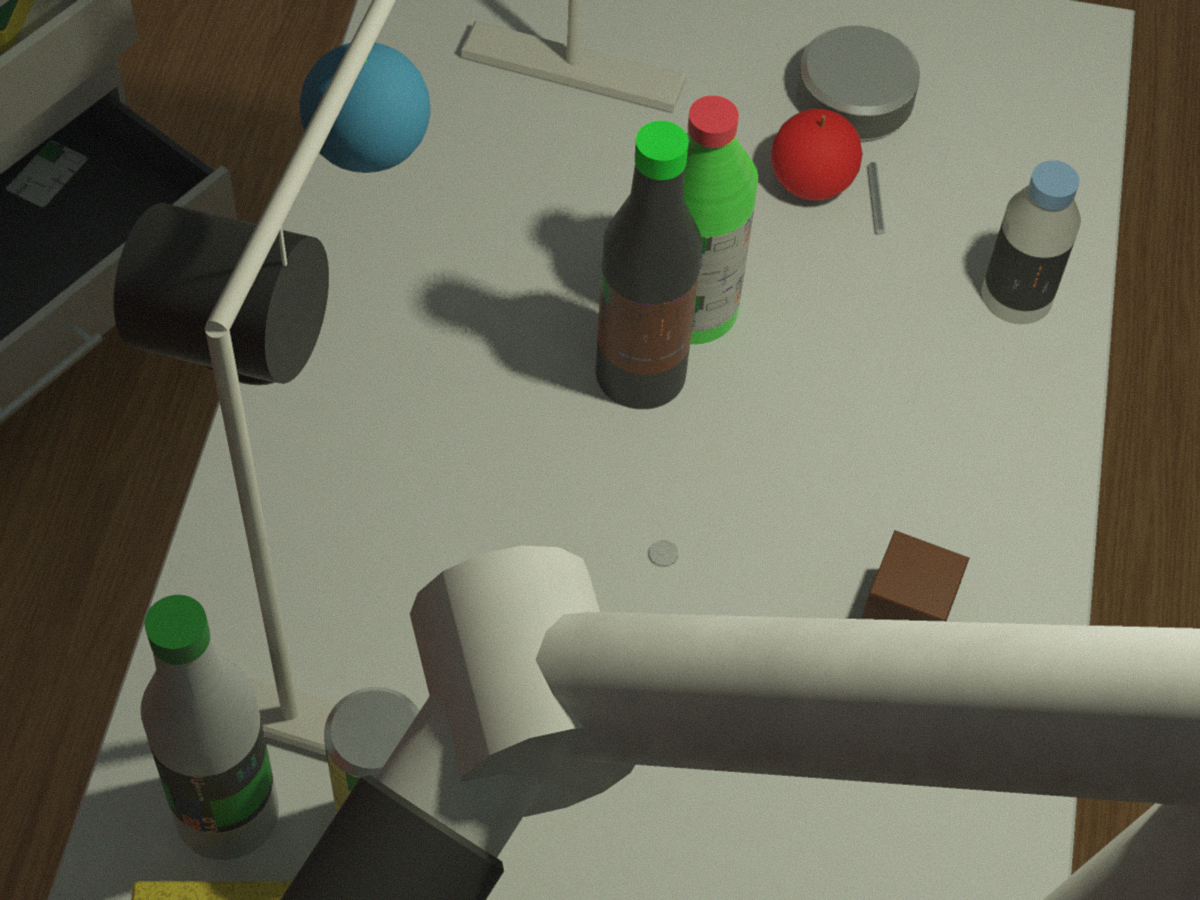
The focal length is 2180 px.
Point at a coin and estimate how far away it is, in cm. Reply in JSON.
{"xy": [663, 553], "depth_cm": 135.6}
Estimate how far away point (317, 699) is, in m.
1.28
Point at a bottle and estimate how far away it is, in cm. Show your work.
Pixel: (649, 277)
Opposite edges: (602, 261), (699, 268)
Span in pixels = √((699 − 602)² + (268 − 261)²) = 97 px
True span ≈ 5.8 cm
Depth = focal length × true span ÷ span in pixels = 2180 × 5.8 ÷ 97 = 130.4 cm
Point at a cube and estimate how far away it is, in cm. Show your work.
Pixel: (915, 581)
Opposite edges: (877, 573), (953, 601)
Span in pixels = √((953 − 877)² + (601 − 573)²) = 81 px
True span ≈ 4.8 cm
Depth = focal length × true span ÷ span in pixels = 2180 × 4.8 ÷ 81 = 129.2 cm
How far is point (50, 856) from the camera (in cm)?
218.7
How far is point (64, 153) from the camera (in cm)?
252.6
